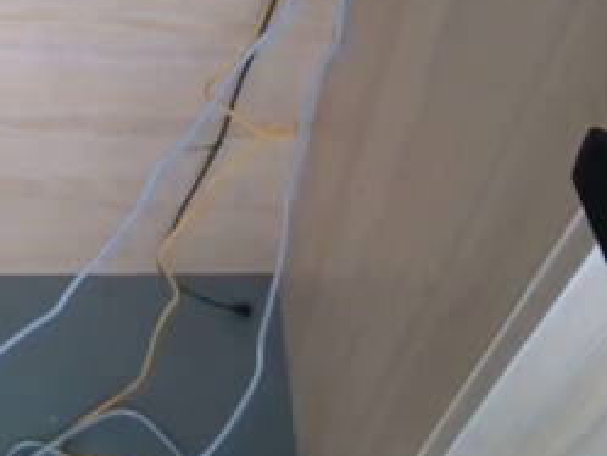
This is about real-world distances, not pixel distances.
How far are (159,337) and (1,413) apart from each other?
22.4cm

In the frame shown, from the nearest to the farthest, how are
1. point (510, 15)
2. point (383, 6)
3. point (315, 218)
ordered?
point (510, 15), point (383, 6), point (315, 218)

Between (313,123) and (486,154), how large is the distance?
1.467 ft

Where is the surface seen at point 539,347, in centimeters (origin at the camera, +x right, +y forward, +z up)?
(12.9, 47.2, -6.6)

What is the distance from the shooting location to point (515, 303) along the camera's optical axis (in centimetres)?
47.9

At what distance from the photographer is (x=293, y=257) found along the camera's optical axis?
1.05 m

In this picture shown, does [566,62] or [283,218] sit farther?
[283,218]

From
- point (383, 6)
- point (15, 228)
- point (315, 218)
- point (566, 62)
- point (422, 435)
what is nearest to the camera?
point (566, 62)

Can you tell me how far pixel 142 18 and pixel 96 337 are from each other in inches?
18.22

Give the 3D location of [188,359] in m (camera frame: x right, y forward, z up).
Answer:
(-0.156, 1.083, -0.177)

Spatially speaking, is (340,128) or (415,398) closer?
(415,398)

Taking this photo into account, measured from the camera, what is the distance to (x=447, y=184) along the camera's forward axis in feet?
1.88

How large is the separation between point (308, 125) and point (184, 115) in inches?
5.79

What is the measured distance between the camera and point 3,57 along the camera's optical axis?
83.4cm

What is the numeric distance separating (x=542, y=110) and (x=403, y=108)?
216mm

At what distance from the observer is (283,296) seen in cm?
112.1

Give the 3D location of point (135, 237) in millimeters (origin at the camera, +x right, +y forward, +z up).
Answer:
(-231, 1088, -15)

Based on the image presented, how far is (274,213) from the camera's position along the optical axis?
1.07m

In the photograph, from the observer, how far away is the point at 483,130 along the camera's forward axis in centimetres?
51.7

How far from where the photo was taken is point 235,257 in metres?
1.14

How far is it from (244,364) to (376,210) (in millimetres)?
444

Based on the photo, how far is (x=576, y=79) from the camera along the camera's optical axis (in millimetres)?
415

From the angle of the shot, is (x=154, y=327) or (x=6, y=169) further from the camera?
(x=154, y=327)
